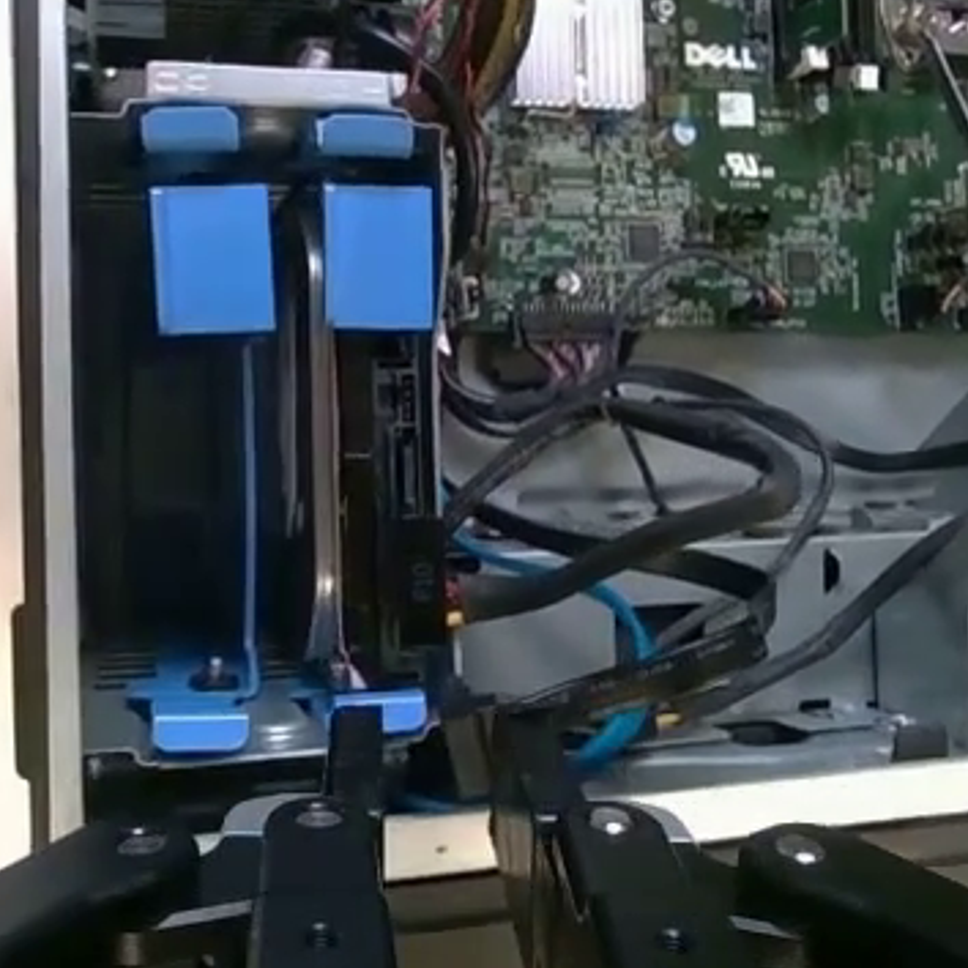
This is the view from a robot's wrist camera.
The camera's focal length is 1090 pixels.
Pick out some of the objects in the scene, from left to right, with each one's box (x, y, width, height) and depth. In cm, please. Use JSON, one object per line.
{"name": "blue drive bracket", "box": [126, 659, 126, 98], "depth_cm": 18.0}
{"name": "blue drive bracket", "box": [139, 104, 137, 232], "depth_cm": 19.0}
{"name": "blue drive bracket", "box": [301, 689, 128, 49], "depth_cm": 19.0}
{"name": "blue drive bracket", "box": [323, 183, 115, 148], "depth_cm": 19.6}
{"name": "blue cable", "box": [451, 530, 203, 241], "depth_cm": 19.7}

